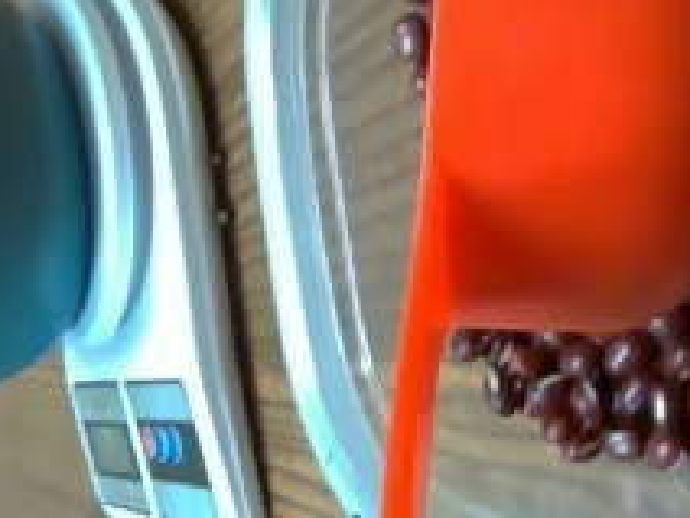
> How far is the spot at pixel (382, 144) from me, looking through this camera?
about 17.5 cm
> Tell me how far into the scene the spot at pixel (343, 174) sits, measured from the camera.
about 17.3 cm
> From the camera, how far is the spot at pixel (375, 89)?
about 17.5 cm
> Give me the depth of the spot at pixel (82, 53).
about 36.8 cm
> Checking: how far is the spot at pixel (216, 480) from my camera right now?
about 36.0 cm
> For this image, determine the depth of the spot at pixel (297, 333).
about 17.1 cm
